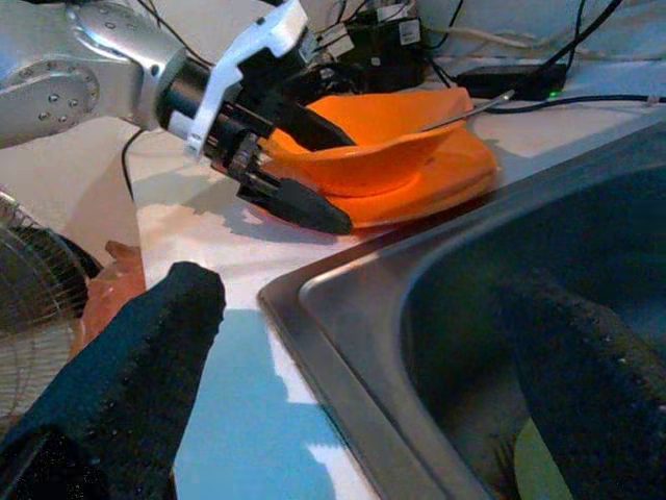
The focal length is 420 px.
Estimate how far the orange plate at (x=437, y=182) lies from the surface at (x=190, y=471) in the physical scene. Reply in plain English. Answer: About 0.278 m, straight-line.
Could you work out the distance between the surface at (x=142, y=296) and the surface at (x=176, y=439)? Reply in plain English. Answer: They're about 0.028 m apart.
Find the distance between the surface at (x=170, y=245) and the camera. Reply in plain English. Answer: Roughly 0.374 m.
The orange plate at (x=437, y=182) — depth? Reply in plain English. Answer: It's about 0.356 m away.
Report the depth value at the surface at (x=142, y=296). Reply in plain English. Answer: Its depth is about 0.082 m.
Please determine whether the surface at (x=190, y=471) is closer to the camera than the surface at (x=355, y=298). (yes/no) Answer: Yes.
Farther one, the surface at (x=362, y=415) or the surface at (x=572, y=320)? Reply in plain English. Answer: Farther: the surface at (x=362, y=415)
